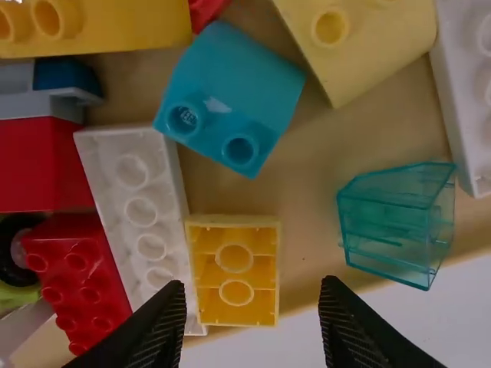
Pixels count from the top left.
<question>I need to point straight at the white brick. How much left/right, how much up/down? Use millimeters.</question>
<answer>41 left, 17 up</answer>
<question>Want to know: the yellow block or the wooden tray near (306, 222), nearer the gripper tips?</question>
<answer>yellow block</answer>
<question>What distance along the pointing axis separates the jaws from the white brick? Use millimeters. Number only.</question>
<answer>26</answer>
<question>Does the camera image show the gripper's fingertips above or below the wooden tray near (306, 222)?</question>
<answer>below</answer>
